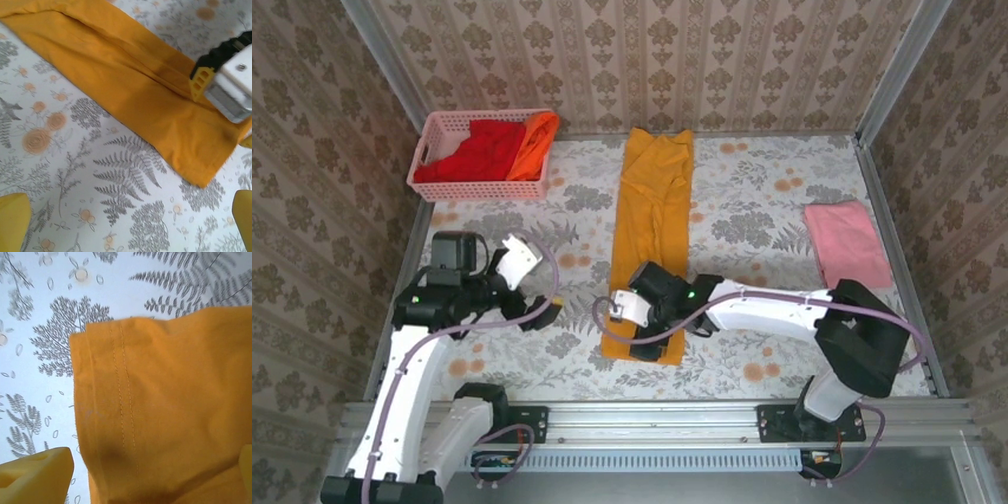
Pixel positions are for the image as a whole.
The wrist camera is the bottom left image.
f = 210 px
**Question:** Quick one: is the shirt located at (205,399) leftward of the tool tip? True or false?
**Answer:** False.

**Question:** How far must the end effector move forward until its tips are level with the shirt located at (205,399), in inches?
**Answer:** 1.6

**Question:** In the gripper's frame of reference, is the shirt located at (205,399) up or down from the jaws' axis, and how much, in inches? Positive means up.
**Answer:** 0.2

